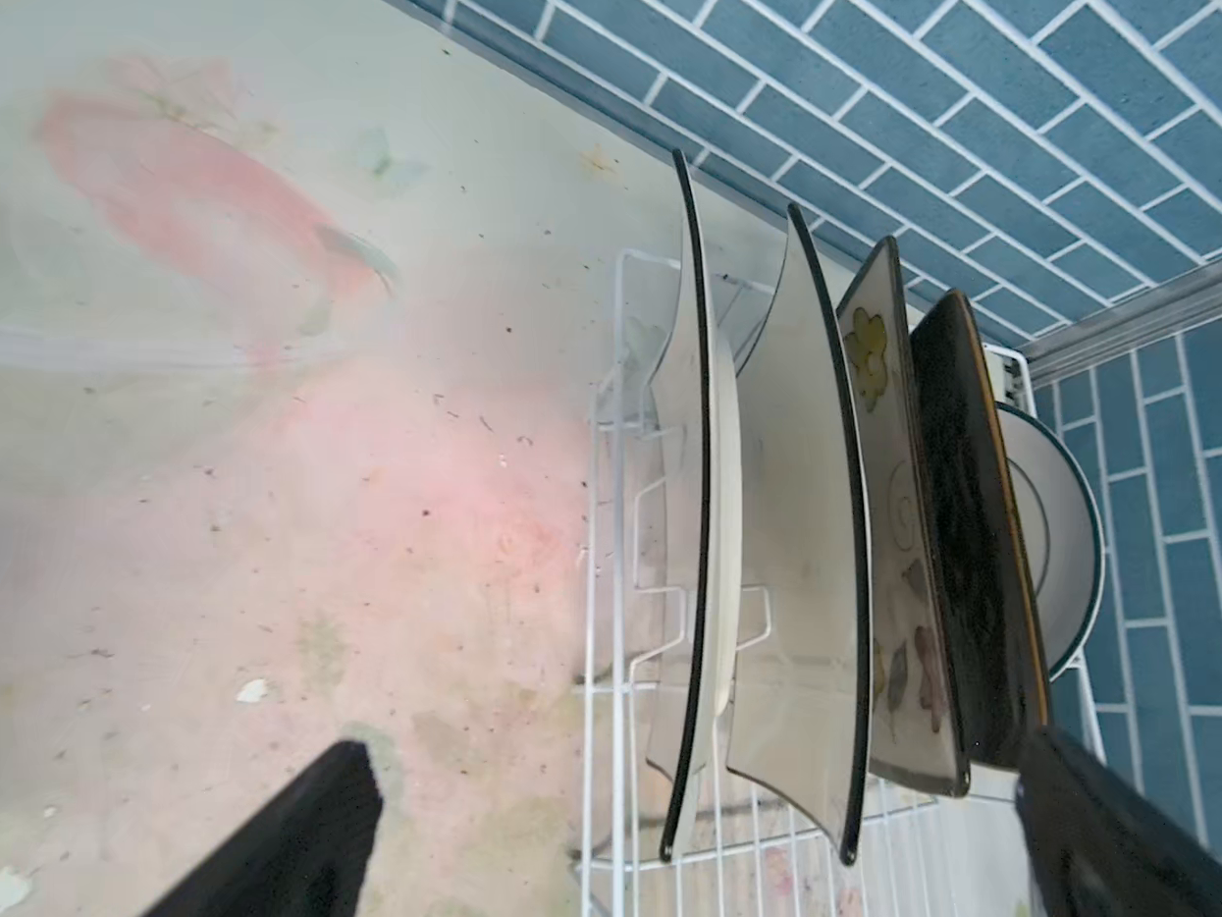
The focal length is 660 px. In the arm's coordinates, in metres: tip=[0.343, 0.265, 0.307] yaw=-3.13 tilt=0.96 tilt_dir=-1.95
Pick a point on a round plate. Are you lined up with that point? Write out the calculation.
Round plate: pixel (1061, 528)
Going straight down, the gripper lands at: (395, 711)
Gap right in the picture: about 0.337 m
Gap up in the picture: about 0.090 m
Picture right, in the arm's axes = (cos(yaw), sin(yaw)) = (cos(-3.13), sin(-3.13)) = (-1.000, -0.012)
Picture up, in the arm's axes = (-sin(yaw), cos(yaw)) = (0.012, -1.000)
Move = gap right * picture right + gap up * picture up = 0.337 * (-1.000, -0.012) + 0.090 * (0.012, -1.000) = (-0.336, -0.094) m
Target = tip + move = (0.343, 0.265) + (-0.336, -0.094) = (0.007, 0.171) m
Distance to move = sqrt((-0.336)^2 + (-0.094)^2) = 0.349 m
Lined up (within 0.02 m)? 0.349 >= 0.02, so no
